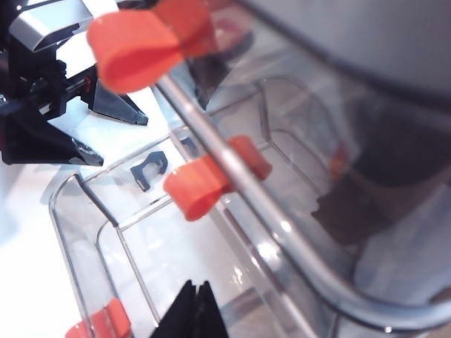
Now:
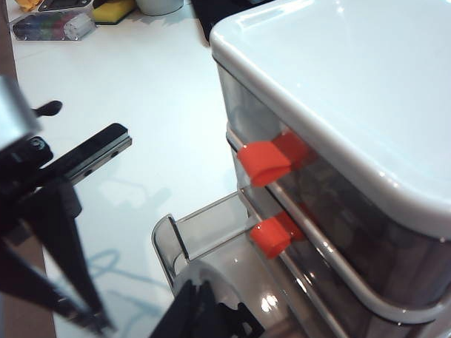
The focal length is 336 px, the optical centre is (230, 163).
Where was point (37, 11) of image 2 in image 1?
out of view
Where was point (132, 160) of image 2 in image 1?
[78, 116]
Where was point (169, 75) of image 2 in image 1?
hidden
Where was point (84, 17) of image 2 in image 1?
out of view
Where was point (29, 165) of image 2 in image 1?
out of view
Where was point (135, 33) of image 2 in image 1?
out of view
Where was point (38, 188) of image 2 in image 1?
out of view
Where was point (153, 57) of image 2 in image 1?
out of view
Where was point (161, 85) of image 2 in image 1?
hidden
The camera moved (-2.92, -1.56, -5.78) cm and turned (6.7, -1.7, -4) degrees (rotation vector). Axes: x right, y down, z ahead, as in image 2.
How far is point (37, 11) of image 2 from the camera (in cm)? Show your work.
In image 1: out of view, so can't triangulate
Depth by eye ≈ 89.3 cm
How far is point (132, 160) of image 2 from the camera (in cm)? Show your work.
In image 1: (78, 116)
Lens distortion: small
With the camera's turn undone = (78, 116) rotated by (-6.7, 1.7, 4) degrees = (94, 146)
Shift in x = 94 − 132 = -38 px
Pixels from centre = 94 − 230 = -136 px
Depth = (focal length × move right − pixels from centre × move ahead) / shift = (336 × (-2.92) − (-136) × (-5.78)) / (-38) = (-981.12 − 786.08) / (-38) = -1767.2 / (-38) = 46.5 cm
